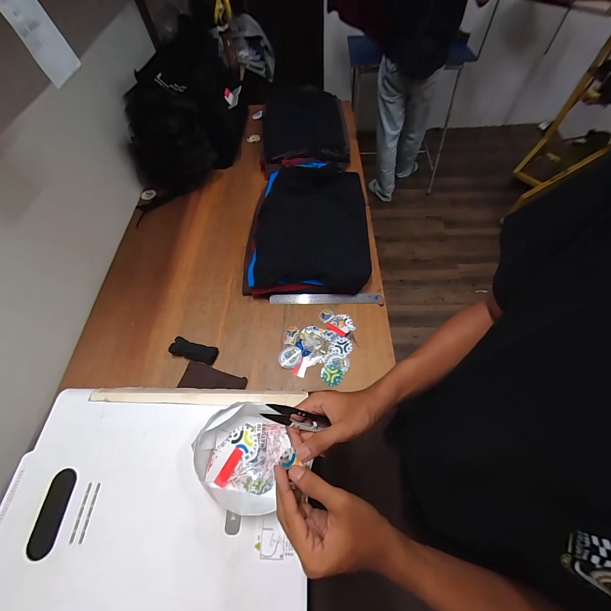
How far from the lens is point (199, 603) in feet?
1.362

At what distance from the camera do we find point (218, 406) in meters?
0.547

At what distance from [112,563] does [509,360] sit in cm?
70.9

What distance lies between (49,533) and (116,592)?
0.151 m

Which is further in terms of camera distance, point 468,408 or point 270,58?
point 270,58

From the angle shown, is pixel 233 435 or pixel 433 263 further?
pixel 433 263

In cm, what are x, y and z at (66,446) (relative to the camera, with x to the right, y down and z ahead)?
(-43.5, 25.7, 51.8)

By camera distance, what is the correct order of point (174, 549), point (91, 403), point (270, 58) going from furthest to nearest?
1. point (270, 58)
2. point (91, 403)
3. point (174, 549)

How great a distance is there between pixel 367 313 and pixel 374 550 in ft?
1.911

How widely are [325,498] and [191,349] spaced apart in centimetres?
58.6

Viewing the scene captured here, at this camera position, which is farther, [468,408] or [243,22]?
[243,22]

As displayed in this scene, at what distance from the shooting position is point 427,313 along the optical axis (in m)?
1.708

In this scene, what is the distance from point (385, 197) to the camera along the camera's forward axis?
2.164 meters

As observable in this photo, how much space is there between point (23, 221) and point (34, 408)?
502 millimetres

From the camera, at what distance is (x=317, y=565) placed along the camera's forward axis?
0.273 metres

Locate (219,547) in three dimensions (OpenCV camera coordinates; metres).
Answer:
(-0.135, 0.379, 0.445)

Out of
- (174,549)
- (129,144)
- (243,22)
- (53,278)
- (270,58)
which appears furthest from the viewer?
(270,58)

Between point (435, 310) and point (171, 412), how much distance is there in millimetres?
1576

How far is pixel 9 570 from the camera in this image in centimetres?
44.1

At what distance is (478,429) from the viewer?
1.583ft

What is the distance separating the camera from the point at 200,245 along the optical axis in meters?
0.980

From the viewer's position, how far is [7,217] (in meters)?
0.746

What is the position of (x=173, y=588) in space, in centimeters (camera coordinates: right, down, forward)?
(-19.6, 42.0, 42.3)
